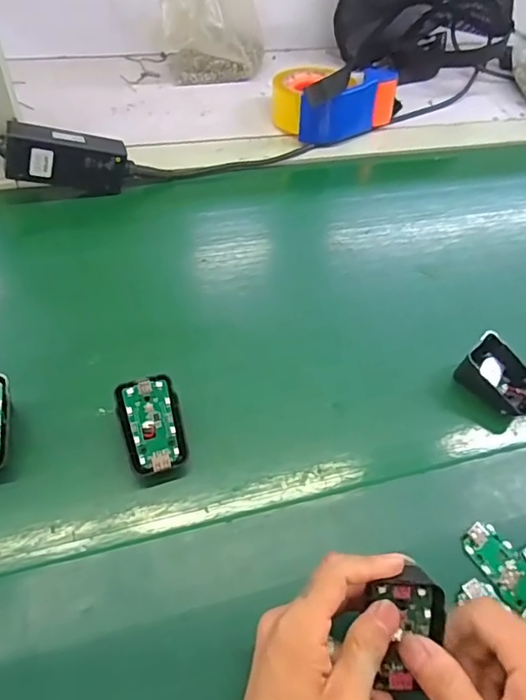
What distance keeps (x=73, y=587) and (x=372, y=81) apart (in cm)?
61.6

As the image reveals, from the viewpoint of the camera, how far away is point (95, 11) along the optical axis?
88.5 centimetres

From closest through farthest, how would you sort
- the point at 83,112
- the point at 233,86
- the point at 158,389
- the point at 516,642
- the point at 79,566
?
the point at 516,642 < the point at 79,566 < the point at 158,389 < the point at 83,112 < the point at 233,86

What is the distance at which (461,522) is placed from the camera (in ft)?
1.279

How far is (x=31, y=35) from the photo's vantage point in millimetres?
865

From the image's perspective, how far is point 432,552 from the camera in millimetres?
379

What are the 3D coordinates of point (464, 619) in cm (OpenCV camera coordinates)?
(11.3, 15.0, 30.0)

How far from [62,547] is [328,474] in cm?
19.7

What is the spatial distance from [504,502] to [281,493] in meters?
0.166

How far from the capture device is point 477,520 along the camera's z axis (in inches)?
15.29

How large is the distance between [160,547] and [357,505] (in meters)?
0.143

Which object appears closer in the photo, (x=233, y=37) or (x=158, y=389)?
(x=158, y=389)

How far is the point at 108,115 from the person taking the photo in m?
0.663

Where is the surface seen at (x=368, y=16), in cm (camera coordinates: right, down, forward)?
(15.8, -49.9, 76.5)

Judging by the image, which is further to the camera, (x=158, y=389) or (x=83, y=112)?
(x=83, y=112)

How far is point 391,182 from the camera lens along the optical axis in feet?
2.547

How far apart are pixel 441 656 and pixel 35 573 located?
0.824 feet

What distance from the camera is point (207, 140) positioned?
25.67 inches

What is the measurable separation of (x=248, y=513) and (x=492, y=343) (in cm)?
25.9

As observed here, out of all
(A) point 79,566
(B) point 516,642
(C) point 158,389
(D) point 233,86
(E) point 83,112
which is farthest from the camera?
(D) point 233,86

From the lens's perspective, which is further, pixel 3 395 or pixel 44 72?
pixel 44 72

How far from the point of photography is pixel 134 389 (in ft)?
1.260

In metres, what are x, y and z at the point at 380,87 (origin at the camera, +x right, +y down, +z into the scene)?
(0.147, -0.328, 0.641)
